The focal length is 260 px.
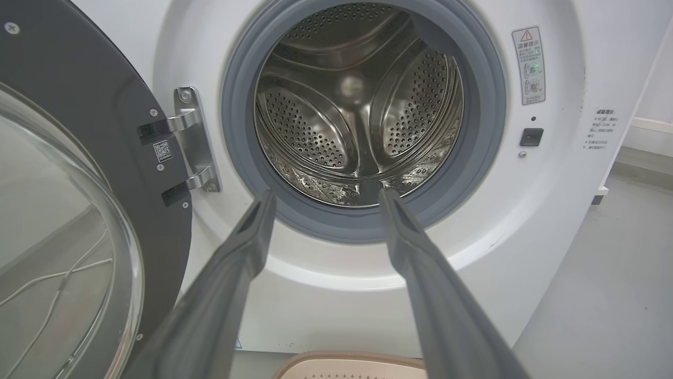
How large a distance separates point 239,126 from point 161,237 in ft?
0.517

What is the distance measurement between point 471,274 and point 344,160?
45.6cm

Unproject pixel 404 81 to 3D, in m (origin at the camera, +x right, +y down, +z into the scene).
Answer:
(0.170, -0.271, 0.653)

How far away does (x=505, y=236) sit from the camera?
0.369 m

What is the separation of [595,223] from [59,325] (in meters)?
1.370

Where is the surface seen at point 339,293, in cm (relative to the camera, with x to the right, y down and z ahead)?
(0.4, 17.2, 44.2)

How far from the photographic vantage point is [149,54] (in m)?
0.271

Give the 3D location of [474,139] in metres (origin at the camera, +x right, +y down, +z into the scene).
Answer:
(0.172, -0.062, 0.329)

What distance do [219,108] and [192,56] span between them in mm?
62

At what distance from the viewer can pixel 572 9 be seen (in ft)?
0.765

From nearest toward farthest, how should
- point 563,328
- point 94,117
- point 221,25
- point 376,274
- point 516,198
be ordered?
point 94,117 < point 221,25 < point 516,198 < point 376,274 < point 563,328

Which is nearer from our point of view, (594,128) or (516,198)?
(594,128)

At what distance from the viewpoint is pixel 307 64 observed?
63.0cm

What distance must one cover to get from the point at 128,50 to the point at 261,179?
20.6 cm

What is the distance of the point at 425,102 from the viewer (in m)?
0.681

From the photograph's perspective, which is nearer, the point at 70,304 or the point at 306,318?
the point at 70,304

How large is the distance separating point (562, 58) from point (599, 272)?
0.794 meters

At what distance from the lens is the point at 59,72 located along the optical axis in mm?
187

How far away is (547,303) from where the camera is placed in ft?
2.164

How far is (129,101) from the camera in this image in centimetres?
23.8

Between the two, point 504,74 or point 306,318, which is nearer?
point 504,74

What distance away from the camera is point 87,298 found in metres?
0.244

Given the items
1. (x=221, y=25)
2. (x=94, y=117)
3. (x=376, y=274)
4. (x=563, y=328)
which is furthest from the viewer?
(x=563, y=328)
